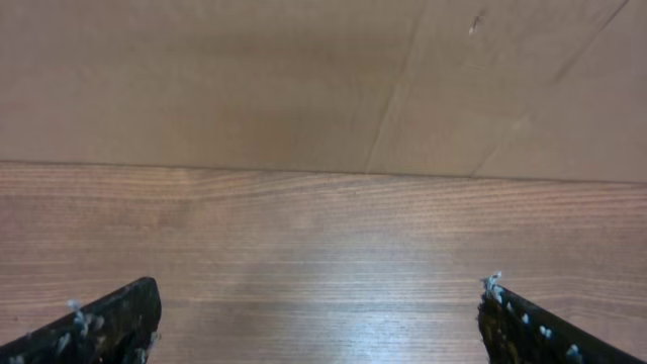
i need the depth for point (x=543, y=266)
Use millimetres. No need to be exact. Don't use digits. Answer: Three hundred ninety-three millimetres.
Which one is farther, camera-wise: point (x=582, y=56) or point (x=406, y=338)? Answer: Point (x=406, y=338).
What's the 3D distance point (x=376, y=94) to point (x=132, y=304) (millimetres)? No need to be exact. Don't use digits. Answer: Two hundred seventy-four millimetres.
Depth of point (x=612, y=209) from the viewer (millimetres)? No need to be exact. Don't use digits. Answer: Four hundred thirty-three millimetres.
